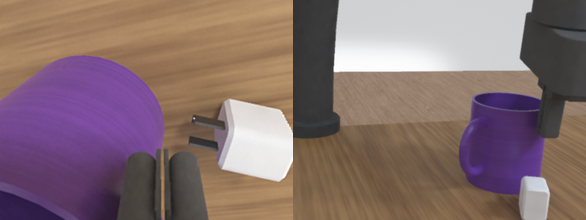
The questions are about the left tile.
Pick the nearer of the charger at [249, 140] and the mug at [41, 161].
The mug
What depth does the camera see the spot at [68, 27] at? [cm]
15.5 cm
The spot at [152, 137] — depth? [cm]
14.1 cm
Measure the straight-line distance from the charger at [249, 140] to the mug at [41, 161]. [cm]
8.7 cm
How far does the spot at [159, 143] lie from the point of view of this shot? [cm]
15.5 cm
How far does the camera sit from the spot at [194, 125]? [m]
0.171 m
